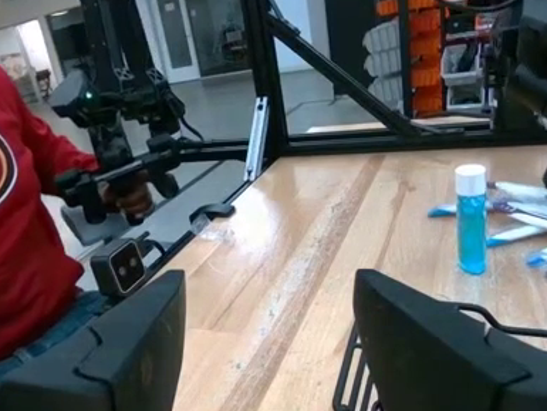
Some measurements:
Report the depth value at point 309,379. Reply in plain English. That's 32.0 centimeters.
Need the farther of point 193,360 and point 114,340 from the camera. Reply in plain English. Point 193,360 sits farther back.
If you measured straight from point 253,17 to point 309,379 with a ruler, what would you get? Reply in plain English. 58.3 centimeters
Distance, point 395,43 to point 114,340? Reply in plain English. About 282.1 centimeters apart.
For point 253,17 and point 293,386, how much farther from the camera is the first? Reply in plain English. Just about 40.9 centimeters.
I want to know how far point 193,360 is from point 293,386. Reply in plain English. approx 8.5 centimeters
